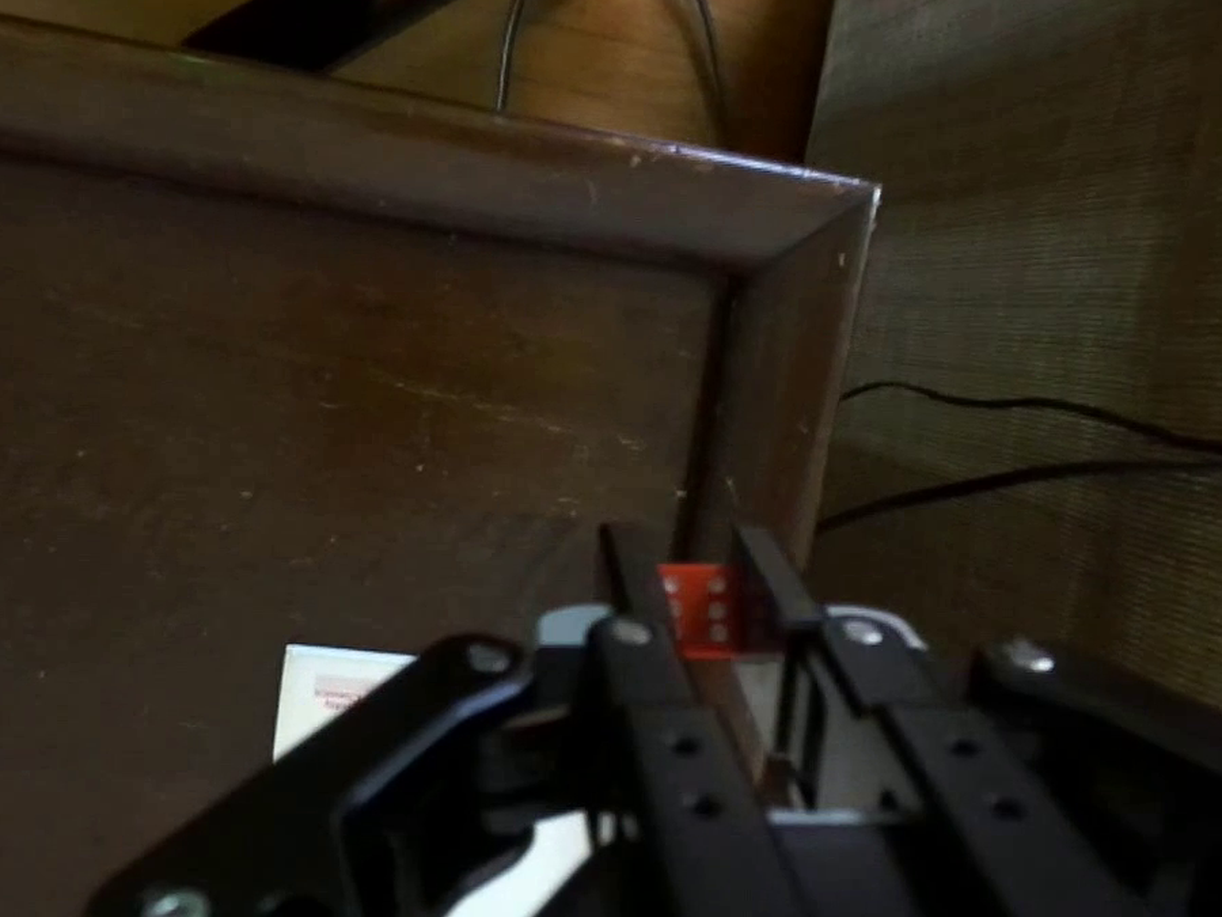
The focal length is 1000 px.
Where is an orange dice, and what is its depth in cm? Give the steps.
Position in the image: (704, 610)
Edges: (697, 564), (708, 660)
Size in pixels = √((708 - 697)² + (660 - 564)²) = 97 px
Real size ≈ 1.6 cm
Depth = focal length · real size / size in pixels = 1000 · 1.6 / 97 = 16.5 cm
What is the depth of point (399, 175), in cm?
28.4
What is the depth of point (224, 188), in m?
0.290
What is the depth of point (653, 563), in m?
0.151
